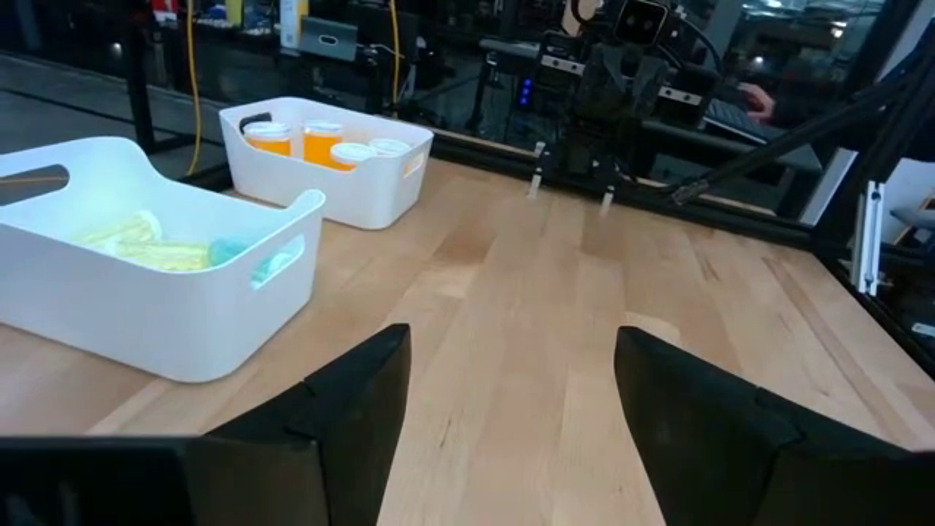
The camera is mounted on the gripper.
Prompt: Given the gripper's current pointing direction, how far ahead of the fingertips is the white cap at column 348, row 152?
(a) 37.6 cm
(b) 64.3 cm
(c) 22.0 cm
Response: a

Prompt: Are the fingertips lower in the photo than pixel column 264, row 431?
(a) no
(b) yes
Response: a

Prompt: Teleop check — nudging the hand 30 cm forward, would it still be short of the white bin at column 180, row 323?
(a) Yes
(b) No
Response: b

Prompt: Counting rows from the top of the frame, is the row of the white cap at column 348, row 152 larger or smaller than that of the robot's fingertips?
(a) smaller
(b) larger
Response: a

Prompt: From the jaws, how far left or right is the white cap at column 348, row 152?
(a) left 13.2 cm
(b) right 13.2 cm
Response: a

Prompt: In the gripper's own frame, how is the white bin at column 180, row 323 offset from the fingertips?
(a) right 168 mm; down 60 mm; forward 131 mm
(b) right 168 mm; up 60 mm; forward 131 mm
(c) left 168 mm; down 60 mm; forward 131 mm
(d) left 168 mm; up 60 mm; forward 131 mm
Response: c

